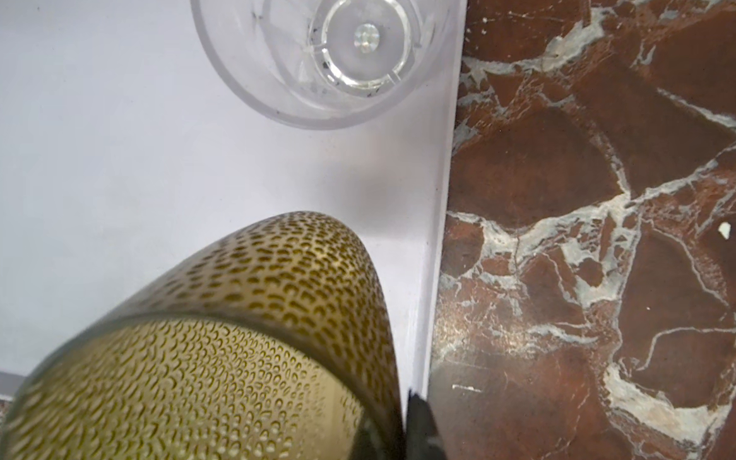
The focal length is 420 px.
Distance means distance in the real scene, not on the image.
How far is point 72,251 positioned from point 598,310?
0.975ft

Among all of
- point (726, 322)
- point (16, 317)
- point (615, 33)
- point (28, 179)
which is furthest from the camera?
point (16, 317)

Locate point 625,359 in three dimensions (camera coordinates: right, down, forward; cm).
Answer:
(13.5, 6.2, 22.5)

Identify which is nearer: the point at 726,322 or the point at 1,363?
the point at 726,322

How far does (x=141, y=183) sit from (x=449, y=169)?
0.17m

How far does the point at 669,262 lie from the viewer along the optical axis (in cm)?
21.1

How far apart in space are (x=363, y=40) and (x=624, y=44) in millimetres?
128

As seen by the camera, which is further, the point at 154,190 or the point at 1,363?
the point at 1,363

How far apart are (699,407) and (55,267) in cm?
36.5

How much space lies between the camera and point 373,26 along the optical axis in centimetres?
20.4

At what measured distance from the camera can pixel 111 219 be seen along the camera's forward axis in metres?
0.26

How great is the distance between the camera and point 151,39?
229 mm

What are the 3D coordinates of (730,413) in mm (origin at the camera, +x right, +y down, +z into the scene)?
(187, 87, 222)

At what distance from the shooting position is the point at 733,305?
210mm

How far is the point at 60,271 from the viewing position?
10.55 inches

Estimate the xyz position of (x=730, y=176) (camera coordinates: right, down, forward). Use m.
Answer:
(0.178, -0.025, 0.198)

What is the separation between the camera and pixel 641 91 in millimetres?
196

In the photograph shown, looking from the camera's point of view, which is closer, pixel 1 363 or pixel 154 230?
pixel 154 230

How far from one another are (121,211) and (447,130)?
0.621ft

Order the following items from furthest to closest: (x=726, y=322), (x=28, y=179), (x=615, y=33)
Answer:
1. (x=28, y=179)
2. (x=726, y=322)
3. (x=615, y=33)

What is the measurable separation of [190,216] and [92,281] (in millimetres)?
74

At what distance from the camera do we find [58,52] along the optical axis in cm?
24.0

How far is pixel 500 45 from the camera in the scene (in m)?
0.20
